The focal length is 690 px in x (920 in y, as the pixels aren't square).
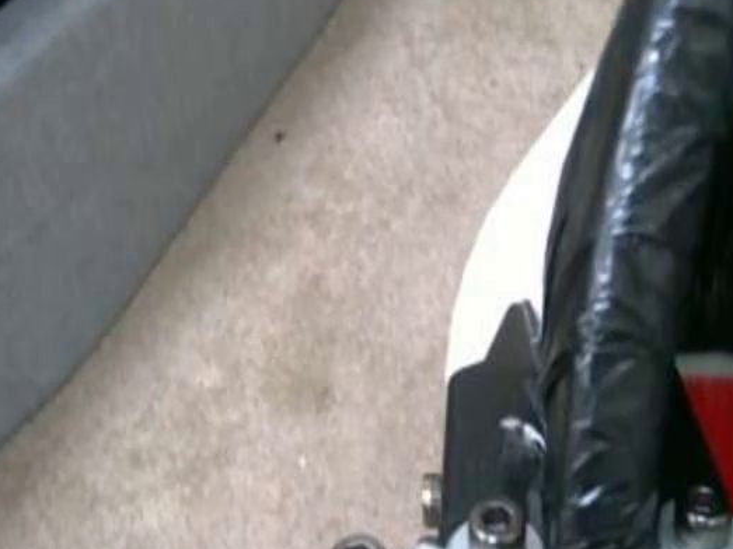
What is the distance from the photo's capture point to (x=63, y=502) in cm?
48.0

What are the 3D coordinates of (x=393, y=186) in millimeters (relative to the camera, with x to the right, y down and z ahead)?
(25, -56, 601)

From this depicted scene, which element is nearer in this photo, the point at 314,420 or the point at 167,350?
the point at 314,420

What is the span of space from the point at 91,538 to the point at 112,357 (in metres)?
0.13

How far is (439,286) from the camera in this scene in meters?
0.52

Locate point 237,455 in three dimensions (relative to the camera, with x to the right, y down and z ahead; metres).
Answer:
(-0.085, 0.093, 0.468)

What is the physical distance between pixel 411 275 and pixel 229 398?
0.498 ft

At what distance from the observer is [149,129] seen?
22.62 inches

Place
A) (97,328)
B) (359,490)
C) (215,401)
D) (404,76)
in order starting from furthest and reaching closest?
(404,76) → (97,328) → (215,401) → (359,490)

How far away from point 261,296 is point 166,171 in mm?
120

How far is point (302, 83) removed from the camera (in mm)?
729

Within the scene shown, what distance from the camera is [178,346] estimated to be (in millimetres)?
546

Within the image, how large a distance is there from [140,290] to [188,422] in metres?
0.13

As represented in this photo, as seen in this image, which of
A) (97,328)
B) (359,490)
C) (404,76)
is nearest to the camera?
(359,490)

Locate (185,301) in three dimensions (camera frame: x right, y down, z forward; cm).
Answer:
(-14.3, 1.8, 57.5)

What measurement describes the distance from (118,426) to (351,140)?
0.917ft

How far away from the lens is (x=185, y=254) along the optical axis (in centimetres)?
60.8

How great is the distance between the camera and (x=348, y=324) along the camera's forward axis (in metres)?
0.52

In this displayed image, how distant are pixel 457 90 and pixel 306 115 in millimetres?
149

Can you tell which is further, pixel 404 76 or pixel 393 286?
pixel 404 76

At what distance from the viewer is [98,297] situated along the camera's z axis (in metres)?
0.56

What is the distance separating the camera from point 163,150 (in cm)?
59.2

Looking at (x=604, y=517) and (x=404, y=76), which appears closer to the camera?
(x=604, y=517)
